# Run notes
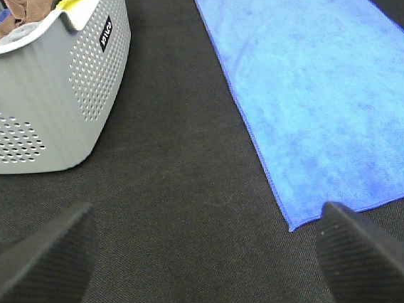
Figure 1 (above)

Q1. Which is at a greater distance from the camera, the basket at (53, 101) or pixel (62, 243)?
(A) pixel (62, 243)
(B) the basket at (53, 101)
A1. B

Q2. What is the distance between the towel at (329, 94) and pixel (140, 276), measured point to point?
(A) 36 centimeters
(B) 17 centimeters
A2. A

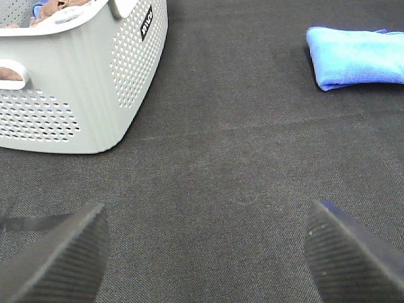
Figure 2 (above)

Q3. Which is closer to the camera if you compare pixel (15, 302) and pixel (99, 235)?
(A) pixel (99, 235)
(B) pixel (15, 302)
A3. B

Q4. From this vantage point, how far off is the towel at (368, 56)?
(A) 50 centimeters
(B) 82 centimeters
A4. A

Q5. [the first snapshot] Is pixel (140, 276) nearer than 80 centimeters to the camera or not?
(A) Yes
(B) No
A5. A

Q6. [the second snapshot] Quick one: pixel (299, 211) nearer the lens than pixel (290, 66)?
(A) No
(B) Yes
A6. B

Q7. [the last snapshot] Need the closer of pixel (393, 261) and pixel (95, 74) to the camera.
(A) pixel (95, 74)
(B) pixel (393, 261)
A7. B

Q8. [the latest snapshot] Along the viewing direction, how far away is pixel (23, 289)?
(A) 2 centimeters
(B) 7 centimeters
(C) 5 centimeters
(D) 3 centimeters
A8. B

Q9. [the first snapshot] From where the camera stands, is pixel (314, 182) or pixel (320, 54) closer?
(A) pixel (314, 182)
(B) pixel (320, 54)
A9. A

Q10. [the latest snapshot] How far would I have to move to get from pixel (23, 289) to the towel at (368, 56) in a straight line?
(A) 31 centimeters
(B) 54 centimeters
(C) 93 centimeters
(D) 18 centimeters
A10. B

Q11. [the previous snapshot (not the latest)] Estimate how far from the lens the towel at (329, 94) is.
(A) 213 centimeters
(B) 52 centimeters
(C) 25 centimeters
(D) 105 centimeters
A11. B

